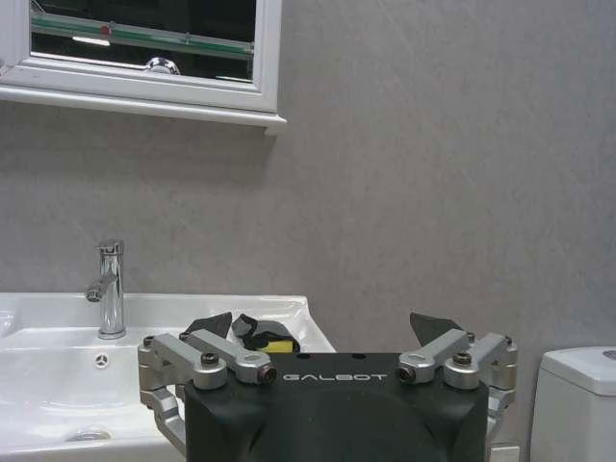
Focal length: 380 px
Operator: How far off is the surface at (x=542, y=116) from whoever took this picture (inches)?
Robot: 38.5 inches
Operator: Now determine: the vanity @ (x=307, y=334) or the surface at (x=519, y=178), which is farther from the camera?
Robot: The surface at (x=519, y=178)
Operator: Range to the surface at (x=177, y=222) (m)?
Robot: 0.815 metres
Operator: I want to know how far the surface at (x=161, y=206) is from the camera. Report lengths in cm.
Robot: 80.5 centimetres
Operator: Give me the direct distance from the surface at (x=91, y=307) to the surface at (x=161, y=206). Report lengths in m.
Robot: 0.250 metres
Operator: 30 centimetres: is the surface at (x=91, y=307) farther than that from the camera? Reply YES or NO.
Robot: YES
